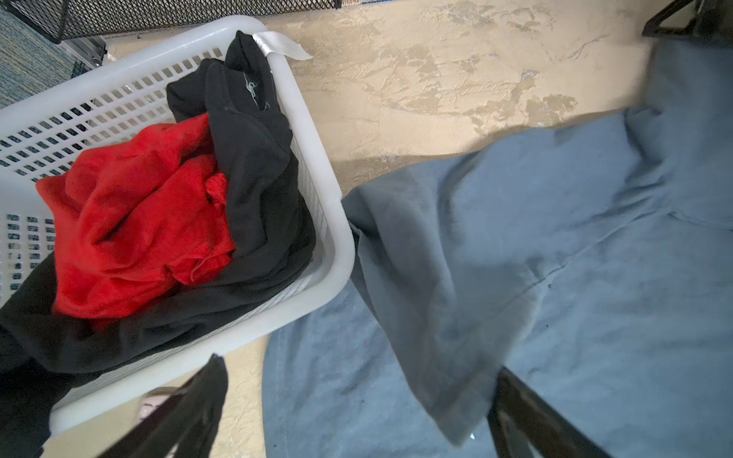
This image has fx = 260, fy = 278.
> To grab the white label at x=282, y=45, should the gripper head left or right in the camera's view?
A: left
B: right
A
> To approach the white label at x=282, y=45 from its side facing toward the gripper, should you come in from the left or right, in the camera's view?
A: right
B: left
A
